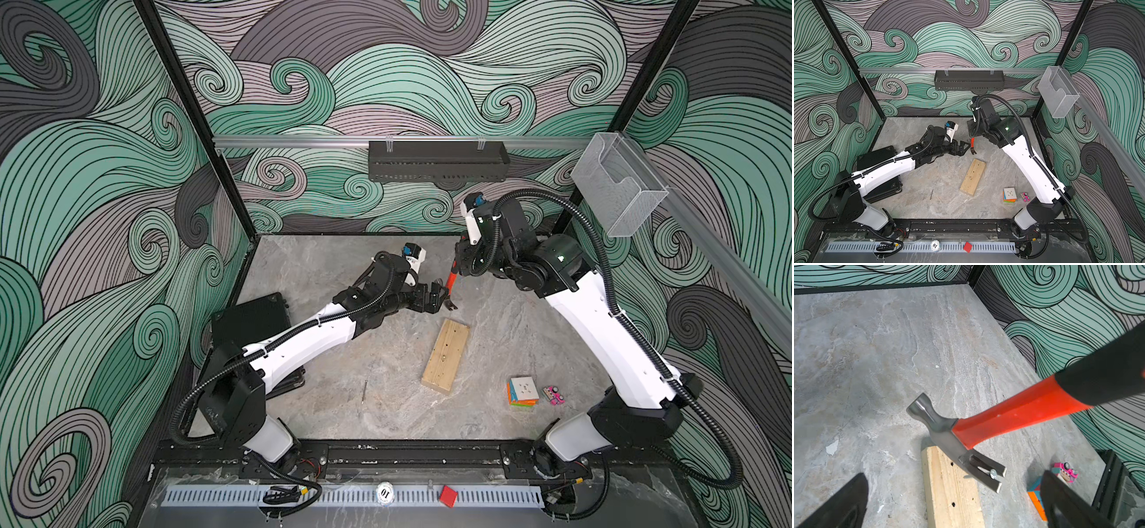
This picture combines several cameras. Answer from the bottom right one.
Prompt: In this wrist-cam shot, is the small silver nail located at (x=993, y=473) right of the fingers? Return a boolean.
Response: True

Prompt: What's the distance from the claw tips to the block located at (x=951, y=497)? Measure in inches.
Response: 8 in

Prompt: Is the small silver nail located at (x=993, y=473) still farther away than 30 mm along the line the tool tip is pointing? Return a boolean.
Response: True

